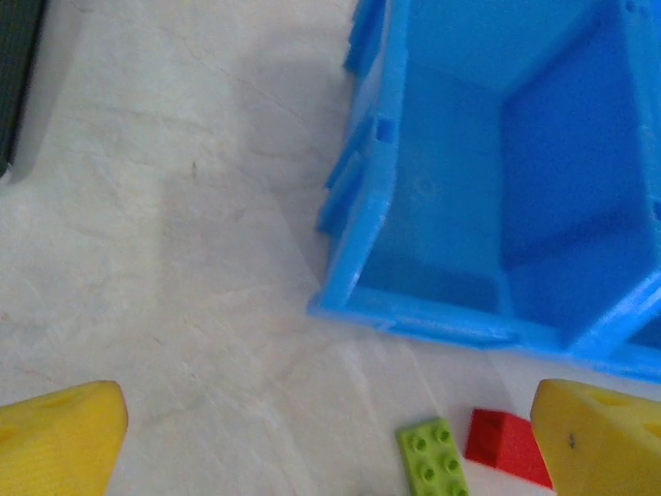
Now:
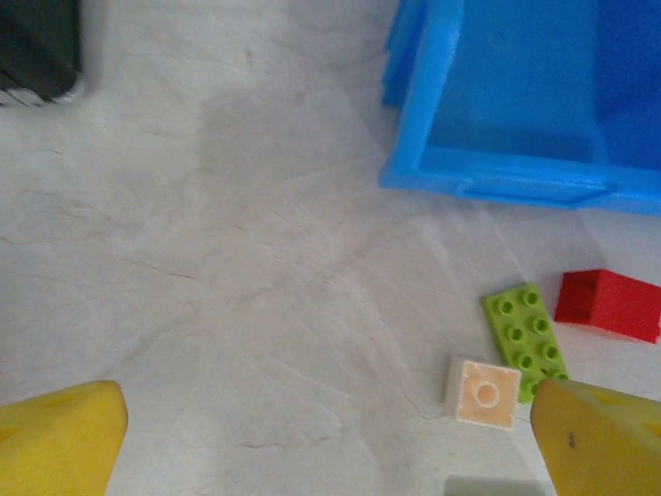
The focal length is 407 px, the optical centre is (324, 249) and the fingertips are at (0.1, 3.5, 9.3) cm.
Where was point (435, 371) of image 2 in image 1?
out of view
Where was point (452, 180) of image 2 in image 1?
[377, 319]
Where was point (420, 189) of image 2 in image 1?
[346, 321]
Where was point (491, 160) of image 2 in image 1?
[412, 305]
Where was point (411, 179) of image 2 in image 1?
[338, 313]
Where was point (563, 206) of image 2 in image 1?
[474, 347]
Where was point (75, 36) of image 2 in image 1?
[14, 127]
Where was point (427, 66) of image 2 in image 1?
[360, 226]
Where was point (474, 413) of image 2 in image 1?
out of view
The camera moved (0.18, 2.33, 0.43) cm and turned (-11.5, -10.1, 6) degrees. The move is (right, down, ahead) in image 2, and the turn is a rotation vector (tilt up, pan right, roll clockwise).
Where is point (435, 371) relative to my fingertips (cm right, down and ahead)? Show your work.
Same point in image 1: out of view, so can't triangulate
Depth ≈ 23.5 cm
Right of the camera = (x − centre x) × depth / focal length = (435 − 324) × 23.5 / 407 = 6.4 cm
Down from the camera = (y − centre y) × depth / focal length = (371 − 249) × 23.5 / 407 = 7.0 cm
Offset = (right, down, depth) − fingertips = (6.4, 7.0, 23.5) − (0.1, 3.5, 9.3) = (6.3, 3.5, 14.2) cm
Between the fingers? no
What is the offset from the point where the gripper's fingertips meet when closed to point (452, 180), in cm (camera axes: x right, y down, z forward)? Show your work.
Same point in image 1: (377, 319)
Lens distortion: small
Without the rotation = (377, 319) rotated by (11.5, 10.1, -6) degrees = (454, 228)
Shift in y = 228 − 180 = 48 px
Pixels from centre = 228 − 249 = -21 px
Depth = (focal length × move down − pixels from centre × move ahead) / shift = (407 × 2.33 − (-21) × 0.43) / 48 = (948.31 − (-9.03)) / 48 = 957.34 / 48 = 19.9 cm
Right of the camera = (x − centre x) × depth / focal length = (452 − 324) × 19.9 / 407 = 6.3 cm
Down from the camera = (y − centre y) × depth / focal length = (180 − 249) × 19.9 / 407 = -3.4 cm
Offset = (right, down, depth) − fingertips = (6.3, -3.4, 19.9) − (0.1, 3.5, 9.3) = (6.2, -6.9, 10.6) cm
Between the fingers? no
